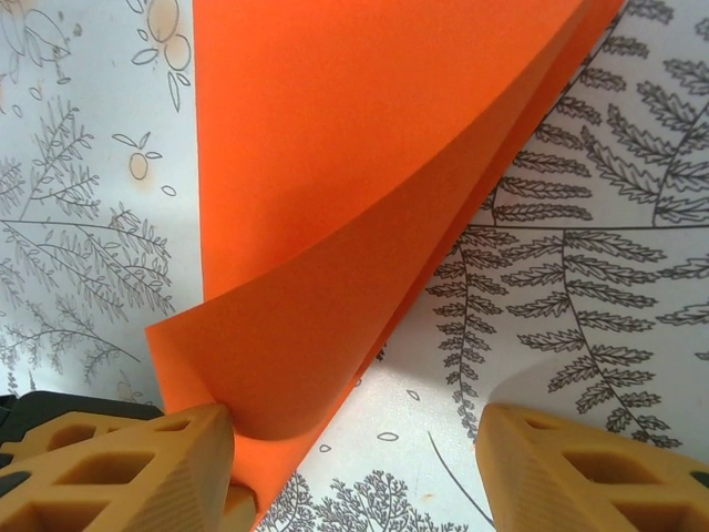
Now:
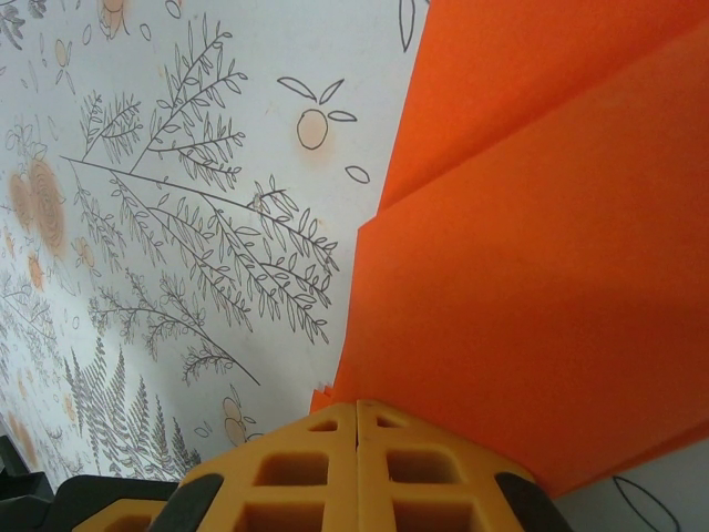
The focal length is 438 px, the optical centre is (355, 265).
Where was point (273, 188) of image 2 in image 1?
[122, 210]
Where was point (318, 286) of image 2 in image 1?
[161, 272]
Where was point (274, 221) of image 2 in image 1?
[127, 233]
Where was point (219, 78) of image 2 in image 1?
[75, 139]
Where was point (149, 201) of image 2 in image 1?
[37, 239]
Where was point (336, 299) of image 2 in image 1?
[173, 278]
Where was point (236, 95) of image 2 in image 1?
[88, 150]
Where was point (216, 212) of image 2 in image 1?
[89, 236]
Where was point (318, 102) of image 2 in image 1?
[138, 148]
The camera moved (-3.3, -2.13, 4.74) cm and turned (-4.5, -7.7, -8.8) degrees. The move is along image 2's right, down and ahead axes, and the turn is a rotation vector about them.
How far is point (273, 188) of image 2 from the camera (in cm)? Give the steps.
In image 1: (122, 210)
Lens distortion: small
Without the rotation = (122, 210) rotated by (4.5, 7.7, 8.8) degrees = (203, 150)
Shift in x = 203 - 273 = -70 px
Pixels from centre = 203 - 355 = -152 px
Depth = (focal length * move right - pixels from centre * move ahead) / shift = (438 * (-3.3) - (-152) * 4.74) / (-70) = (-1445.4 - (-720.48)) / (-70) = -724.92 / (-70) = 10.4 cm
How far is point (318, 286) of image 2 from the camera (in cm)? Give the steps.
In image 1: (161, 272)
Lens distortion: small
Without the rotation = (161, 272) rotated by (4.5, 7.7, 8.8) degrees = (231, 214)
Shift in x = 231 - 318 = -87 px
Pixels from centre = 231 - 355 = -124 px
Depth = (focal length * move right - pixels from centre * move ahead) / shift = (438 * (-3.3) - (-124) * 4.74) / (-87) = (-1445.4 - (-587.76)) / (-87) = -857.64 / (-87) = 9.9 cm
